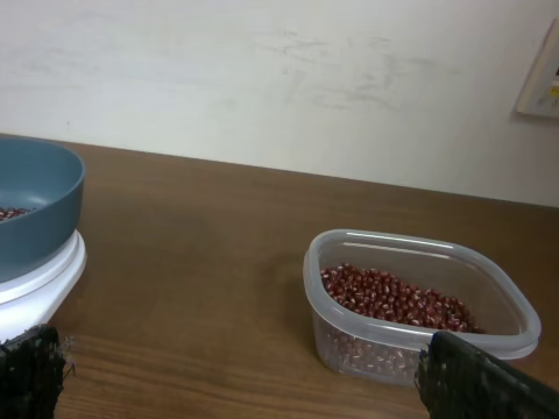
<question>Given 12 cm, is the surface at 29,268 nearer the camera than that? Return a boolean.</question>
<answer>false</answer>
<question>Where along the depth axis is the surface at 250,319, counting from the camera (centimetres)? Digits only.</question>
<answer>33.2</answer>
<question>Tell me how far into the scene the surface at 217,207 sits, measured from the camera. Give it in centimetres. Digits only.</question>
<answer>49.3</answer>
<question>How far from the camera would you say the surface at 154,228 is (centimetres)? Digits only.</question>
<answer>43.2</answer>
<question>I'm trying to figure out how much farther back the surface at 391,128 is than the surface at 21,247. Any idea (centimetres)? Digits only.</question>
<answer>33.8</answer>
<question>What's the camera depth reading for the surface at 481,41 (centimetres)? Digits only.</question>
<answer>53.2</answer>
